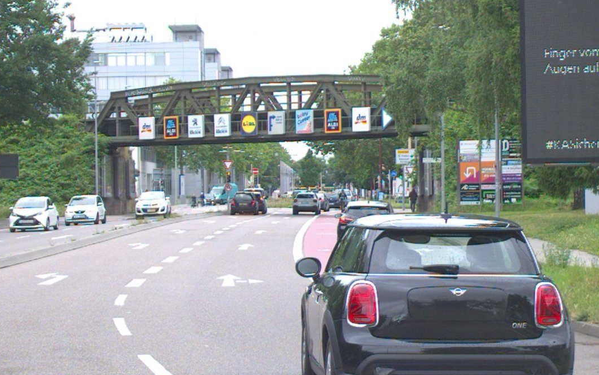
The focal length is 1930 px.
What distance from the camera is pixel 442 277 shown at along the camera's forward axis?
1247 centimetres

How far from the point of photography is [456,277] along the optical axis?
1244 cm

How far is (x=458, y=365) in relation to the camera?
12.2 meters

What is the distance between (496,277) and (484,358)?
0.60 m

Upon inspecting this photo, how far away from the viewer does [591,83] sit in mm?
29002

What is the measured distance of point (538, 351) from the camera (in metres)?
12.3

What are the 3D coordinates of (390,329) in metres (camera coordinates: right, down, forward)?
(0.58, 0.90, 12.35)

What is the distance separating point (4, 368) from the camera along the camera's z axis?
17603 millimetres

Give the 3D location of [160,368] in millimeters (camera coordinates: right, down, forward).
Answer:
(-1270, 1638, 17570)

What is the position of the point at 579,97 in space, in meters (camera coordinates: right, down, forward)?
(4.21, -1.35, 29.08)

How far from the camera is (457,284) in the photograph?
12338 mm

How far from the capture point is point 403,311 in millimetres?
12370

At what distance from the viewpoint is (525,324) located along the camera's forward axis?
1233 centimetres
